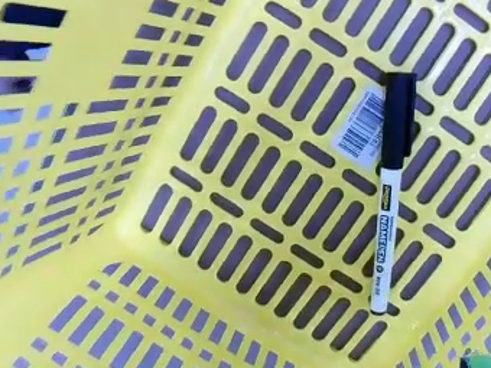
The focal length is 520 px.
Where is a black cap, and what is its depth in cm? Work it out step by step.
Pixel: (400, 84)
Endpoints: (395, 168), (401, 72)
Size in the image = sqrt((401 - 395)^2 + (168 - 72)^2) = 96 px
Actual size: about 4.9 cm
Distance from the camera = focal length * actual size / size in the image = 520 * 4.9 / 96 = 26.5 cm
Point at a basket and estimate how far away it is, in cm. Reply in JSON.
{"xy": [107, 186], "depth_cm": 26.5}
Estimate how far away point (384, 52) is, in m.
0.26
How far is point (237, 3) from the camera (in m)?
0.26
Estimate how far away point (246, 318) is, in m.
0.32
